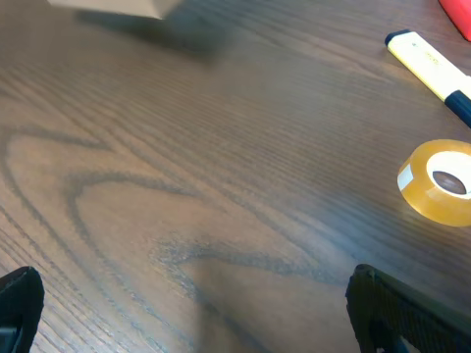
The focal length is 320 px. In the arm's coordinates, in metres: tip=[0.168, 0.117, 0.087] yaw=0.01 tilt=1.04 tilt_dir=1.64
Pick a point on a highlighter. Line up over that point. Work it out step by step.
Highlighter: pixel (469, 99)
Spot straight below the gripper: (208, 339)
Error right in the image ≈ 0.199 m
Error up in the image ≈ 0.157 m
Image right, in the arm's axes = (cos(yaw), sin(yaw)) = (cos(0.01), sin(0.01)) = (1.000, 0.010)
Image up, in the arm's axes = (-sin(yaw), cos(yaw)) = (-0.010, 1.000)
Move = error right × image right + error up × image up = 0.199 × (1.000, 0.010) + 0.157 × (-0.010, 1.000) = (0.197, 0.159) m
New position = tip + move = (0.168, 0.117) + (0.197, 0.159) = (0.365, 0.276) m
Distance to move = √(0.197² + 0.159²) = 0.253 m
Already lined up (within 0.02 m)? 0.253 ≥ 0.02, so no
